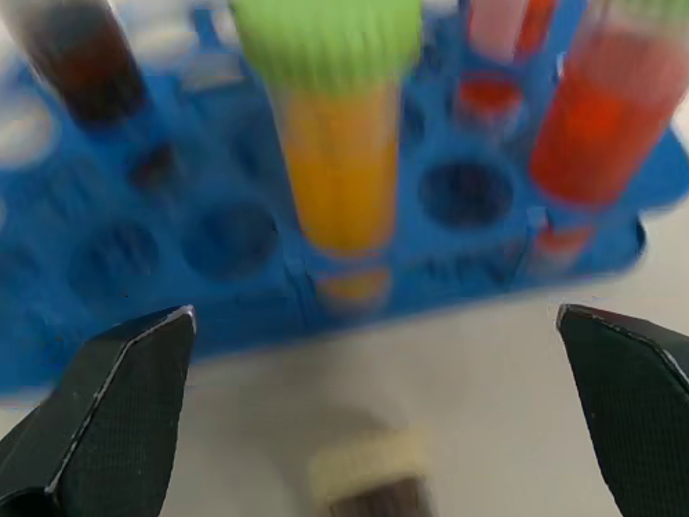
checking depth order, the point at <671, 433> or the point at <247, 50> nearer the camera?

point at <671, 433>

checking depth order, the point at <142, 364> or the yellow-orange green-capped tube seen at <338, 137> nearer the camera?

point at <142, 364>

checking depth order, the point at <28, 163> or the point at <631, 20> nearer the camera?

point at <631, 20>

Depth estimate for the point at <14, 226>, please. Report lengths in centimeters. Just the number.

17.6

